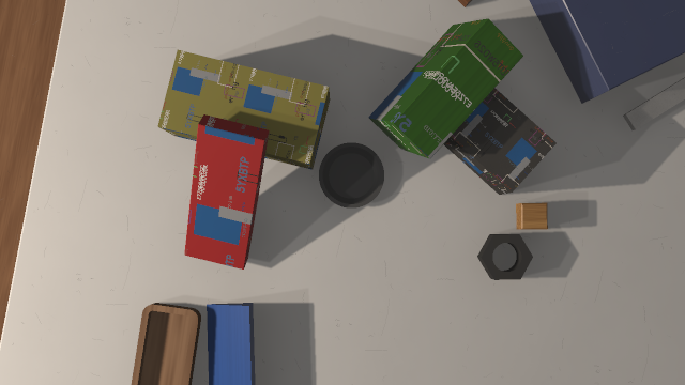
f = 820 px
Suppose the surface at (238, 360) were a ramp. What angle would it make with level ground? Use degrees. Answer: 36°
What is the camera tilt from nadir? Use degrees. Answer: 2°
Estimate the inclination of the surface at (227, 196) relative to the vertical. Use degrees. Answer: 53°
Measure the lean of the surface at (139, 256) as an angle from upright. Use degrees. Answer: 90°
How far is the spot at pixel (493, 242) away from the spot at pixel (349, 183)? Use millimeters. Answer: 134 mm
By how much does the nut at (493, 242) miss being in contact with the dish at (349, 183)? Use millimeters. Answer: 102 mm
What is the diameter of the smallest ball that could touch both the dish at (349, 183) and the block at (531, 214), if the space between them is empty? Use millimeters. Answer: 118 mm
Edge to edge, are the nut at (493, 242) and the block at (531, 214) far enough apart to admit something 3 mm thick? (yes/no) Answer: Yes
